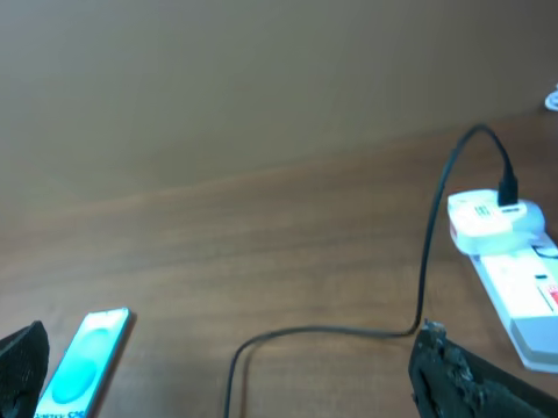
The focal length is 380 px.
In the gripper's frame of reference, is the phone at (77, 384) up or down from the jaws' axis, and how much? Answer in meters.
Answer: 0.258 m down
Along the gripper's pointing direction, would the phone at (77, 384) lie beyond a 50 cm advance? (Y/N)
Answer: N
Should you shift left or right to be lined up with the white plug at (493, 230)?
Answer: right
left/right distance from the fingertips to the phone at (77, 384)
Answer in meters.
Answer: 0.160 m to the left
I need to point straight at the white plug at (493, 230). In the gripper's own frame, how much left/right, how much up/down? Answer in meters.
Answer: 0.231 m to the right, then 0.083 m down
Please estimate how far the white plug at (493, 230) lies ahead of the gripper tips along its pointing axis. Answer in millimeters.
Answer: about 221 mm
